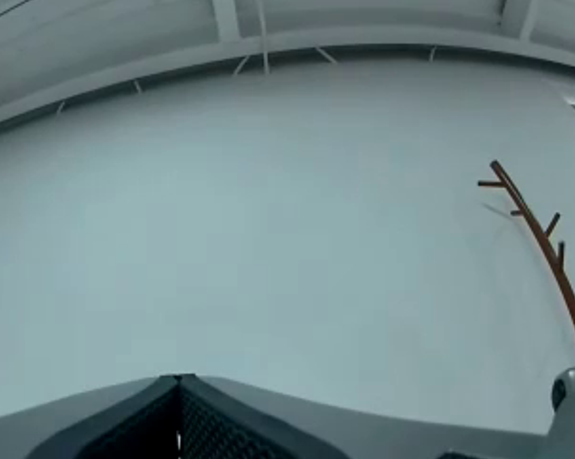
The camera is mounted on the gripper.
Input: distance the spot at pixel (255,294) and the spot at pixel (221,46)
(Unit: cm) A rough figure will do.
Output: 139 centimeters.
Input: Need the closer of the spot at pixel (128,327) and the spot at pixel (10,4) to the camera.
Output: The spot at pixel (128,327).
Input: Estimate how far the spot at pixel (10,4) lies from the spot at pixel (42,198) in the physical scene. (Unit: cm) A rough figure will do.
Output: 129 centimeters.
